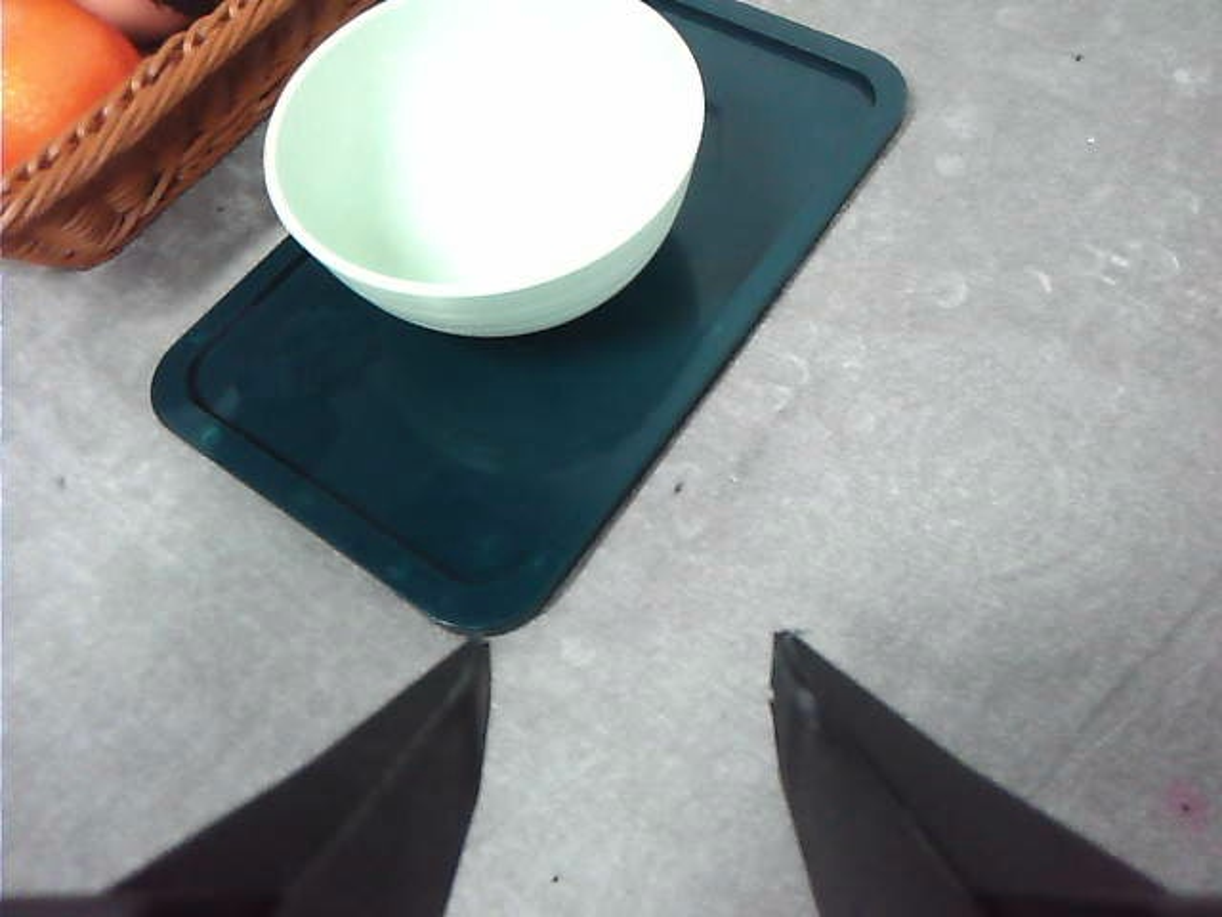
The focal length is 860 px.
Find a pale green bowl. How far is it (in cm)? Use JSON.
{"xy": [487, 153], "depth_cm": 31.6}
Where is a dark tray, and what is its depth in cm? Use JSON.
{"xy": [573, 440], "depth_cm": 27.7}
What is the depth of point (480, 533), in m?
0.264
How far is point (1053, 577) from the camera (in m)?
0.250
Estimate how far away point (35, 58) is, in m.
0.285
